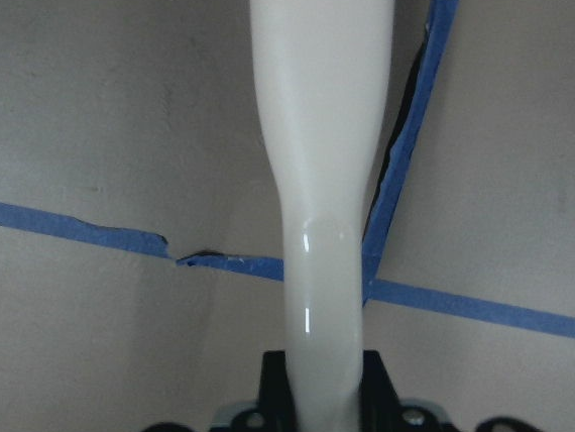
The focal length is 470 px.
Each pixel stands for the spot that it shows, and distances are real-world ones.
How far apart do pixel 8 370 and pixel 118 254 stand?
79 mm

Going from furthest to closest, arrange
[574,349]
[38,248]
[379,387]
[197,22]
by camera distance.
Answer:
[574,349]
[38,248]
[197,22]
[379,387]

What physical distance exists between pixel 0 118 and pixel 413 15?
0.525 feet

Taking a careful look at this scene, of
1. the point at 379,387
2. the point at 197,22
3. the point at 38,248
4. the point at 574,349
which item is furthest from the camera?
the point at 574,349

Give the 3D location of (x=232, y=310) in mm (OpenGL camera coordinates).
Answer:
(-24, -41, -205)

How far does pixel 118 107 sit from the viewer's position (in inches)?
7.00

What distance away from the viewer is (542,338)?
21.4 cm

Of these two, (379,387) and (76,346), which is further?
(76,346)

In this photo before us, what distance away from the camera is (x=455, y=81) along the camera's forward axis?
17.7 cm

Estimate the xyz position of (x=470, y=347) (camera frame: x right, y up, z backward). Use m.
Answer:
(0.084, -0.060, -0.214)

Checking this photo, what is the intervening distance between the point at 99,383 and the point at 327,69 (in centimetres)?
17.4

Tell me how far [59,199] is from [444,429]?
16.1 centimetres

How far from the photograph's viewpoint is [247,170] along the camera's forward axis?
0.19 m

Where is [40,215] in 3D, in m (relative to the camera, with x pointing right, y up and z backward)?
(-0.100, 0.000, -0.190)

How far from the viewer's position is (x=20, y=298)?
201 millimetres

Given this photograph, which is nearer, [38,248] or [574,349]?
[38,248]

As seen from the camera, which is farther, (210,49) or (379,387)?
(210,49)

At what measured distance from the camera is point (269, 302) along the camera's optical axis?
0.20 metres

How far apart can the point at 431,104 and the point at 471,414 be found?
15.0 cm

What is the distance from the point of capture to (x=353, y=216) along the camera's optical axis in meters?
0.14

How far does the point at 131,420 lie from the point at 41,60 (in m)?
0.16

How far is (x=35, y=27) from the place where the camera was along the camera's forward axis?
6.63 inches

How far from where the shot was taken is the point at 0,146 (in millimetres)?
181
